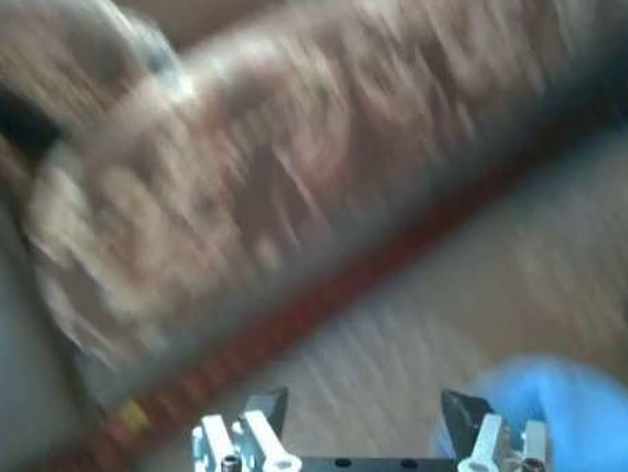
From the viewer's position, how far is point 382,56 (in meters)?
0.720

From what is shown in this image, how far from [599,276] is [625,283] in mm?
46

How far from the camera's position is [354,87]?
0.707 metres

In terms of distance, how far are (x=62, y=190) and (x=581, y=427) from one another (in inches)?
24.30

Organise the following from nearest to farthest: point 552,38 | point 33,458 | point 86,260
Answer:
point 86,260, point 33,458, point 552,38

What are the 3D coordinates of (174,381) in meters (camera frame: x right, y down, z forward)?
(-0.232, 0.182, 0.761)

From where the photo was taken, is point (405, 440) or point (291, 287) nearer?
point (405, 440)

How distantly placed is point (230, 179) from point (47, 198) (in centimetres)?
22.5

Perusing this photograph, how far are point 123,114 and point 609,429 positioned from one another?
0.628m

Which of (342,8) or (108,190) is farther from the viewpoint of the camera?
(342,8)

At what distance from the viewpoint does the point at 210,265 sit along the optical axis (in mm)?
656

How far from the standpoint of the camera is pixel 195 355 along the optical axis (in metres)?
0.770

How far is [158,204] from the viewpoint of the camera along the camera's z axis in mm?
611

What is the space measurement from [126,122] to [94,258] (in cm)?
14.0

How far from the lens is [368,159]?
73.9 cm

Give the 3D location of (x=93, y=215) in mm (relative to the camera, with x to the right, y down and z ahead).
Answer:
(-277, -19, 584)

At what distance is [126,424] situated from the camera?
2.414 ft

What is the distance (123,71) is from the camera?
72.7 cm

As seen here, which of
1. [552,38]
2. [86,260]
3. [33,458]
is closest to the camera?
[86,260]

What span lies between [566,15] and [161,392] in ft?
3.046

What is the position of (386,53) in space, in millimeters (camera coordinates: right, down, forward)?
(117, -219, 722)

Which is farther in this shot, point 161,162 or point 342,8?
point 342,8

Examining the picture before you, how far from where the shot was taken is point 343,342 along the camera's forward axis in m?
0.905
